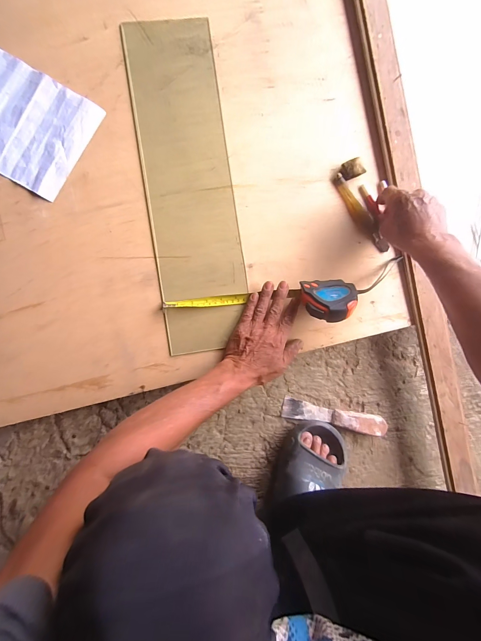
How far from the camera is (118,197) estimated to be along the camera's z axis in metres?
0.460

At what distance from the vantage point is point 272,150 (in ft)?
1.597

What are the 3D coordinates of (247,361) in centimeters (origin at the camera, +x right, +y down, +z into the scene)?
(1.1, 6.4, 44.3)

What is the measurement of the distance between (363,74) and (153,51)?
1.211 feet

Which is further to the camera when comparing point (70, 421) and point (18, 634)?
point (70, 421)

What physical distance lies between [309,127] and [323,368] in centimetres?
44.6

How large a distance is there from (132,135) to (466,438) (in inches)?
31.36

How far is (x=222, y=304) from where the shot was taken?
479mm

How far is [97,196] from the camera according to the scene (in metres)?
0.453

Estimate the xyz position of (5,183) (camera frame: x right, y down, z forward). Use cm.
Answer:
(-38.3, -22.3, 43.9)

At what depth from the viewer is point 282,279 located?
492 mm

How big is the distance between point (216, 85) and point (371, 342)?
1.806 ft

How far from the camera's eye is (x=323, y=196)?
49.3 cm

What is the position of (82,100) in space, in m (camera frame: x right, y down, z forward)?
(-0.259, -0.361, 0.441)

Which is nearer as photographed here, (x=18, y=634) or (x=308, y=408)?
(x=18, y=634)

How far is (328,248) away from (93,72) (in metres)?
0.496

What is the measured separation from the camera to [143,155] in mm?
461

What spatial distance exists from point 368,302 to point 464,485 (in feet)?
1.224

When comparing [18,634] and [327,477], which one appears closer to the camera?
[18,634]

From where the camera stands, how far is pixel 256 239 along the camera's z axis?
19.21 inches

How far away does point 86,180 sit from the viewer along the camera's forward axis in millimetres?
452
